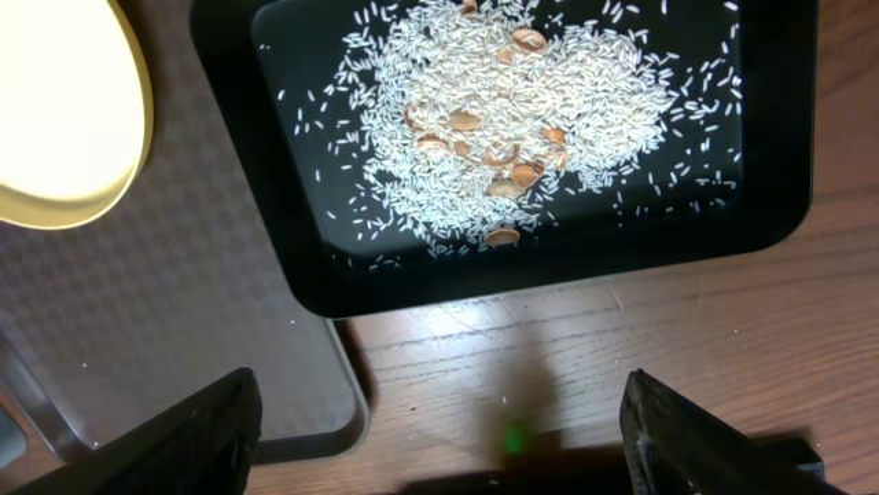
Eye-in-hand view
Measure how far the black tray at [591, 248] is from the gripper's fingertips.
19.2 cm
From the tips of the fingers, how far is it to the yellow plate at [74, 77]?
31.6 cm
